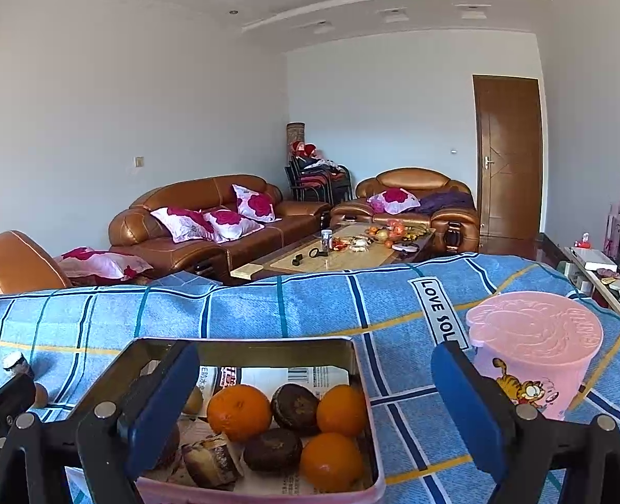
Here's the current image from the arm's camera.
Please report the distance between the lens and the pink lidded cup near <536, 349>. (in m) About 0.150 m.
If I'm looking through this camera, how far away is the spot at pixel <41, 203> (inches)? About 65.7 in.
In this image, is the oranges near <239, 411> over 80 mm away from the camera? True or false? True.
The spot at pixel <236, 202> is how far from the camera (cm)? About 304.3 cm.
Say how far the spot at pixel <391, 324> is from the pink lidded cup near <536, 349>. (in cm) About 16.0 cm.
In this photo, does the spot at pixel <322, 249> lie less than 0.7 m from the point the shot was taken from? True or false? False.
